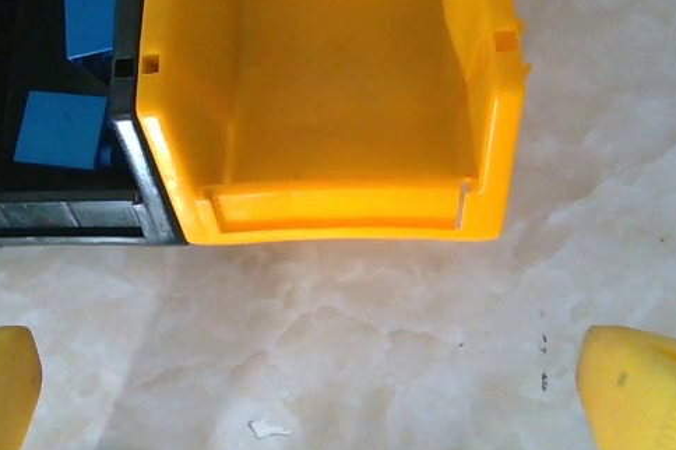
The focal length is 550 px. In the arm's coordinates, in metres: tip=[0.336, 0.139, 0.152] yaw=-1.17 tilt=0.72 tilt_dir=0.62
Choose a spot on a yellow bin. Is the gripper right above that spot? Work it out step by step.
Yellow bin: at (334, 211)
Spot straight below the gripper: (373, 314)
Gap right in the picture ≈ -0.011 m
Gap up in the picture ≈ 0.038 m
Picture right, in the arm's axes = (cos(yaw), sin(yaw)) = (cos(-1.17), sin(-1.17)) = (0.390, -0.921)
Picture up, in the arm's axes = (-sin(yaw), cos(yaw)) = (0.921, 0.390)
Move = gap right * picture right + gap up * picture up = -0.011 * (0.390, -0.921) + 0.038 * (0.921, 0.390) = (0.031, 0.025) m
Goal = tip + move = (0.336, 0.139) + (0.031, 0.025) = (0.367, 0.164) m
Distance to move = sqrt(0.031^2 + 0.025^2) = 0.040 m
Lined up (within 0.02 m)? 0.040 >= 0.02, so no
